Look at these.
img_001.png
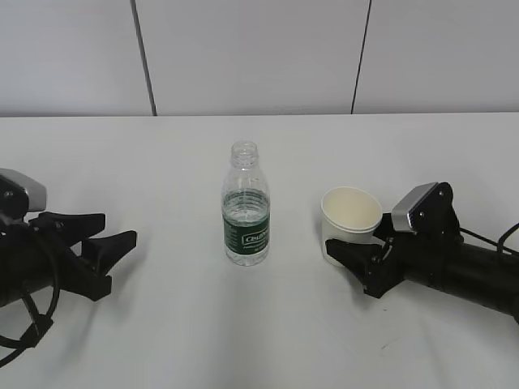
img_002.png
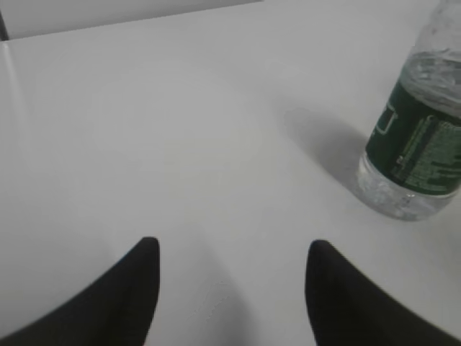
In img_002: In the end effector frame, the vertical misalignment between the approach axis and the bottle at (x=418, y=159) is 0.4 centimetres up.
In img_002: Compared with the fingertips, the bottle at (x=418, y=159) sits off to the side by 9.9 centimetres to the right.
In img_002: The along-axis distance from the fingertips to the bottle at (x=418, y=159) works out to 8.0 centimetres.
